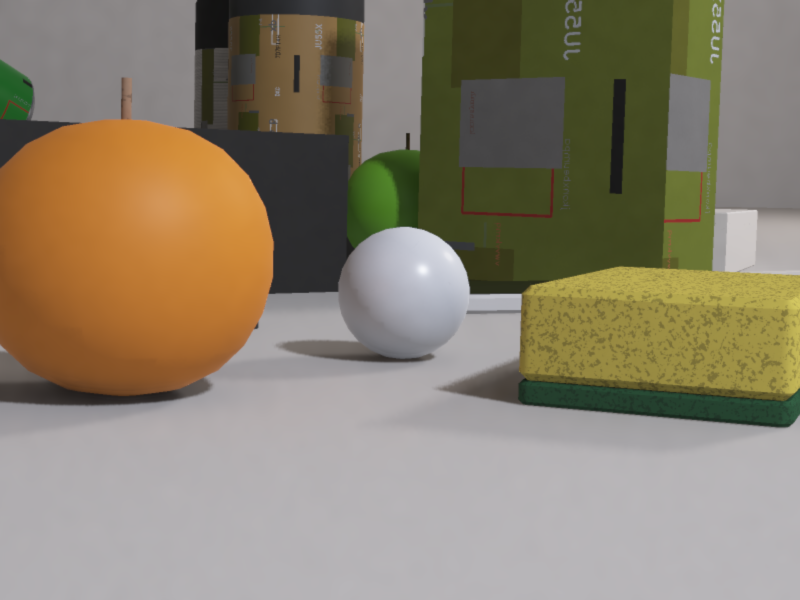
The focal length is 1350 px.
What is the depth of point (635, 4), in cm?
67.1
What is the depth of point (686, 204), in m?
0.69
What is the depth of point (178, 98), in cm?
355.8
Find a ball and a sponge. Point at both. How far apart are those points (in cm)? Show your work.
Ball: pixel (403, 293), depth ≈ 38.8 cm
Sponge: pixel (665, 345), depth ≈ 31.4 cm
Gap across the image ≈ 6.2 cm
Depth gap = 38.8 − 31.4 = 7.4 cm
Distance = √(gap across the image² + depth gap²) = √(6.2² + 7.4²) = 9.7 cm
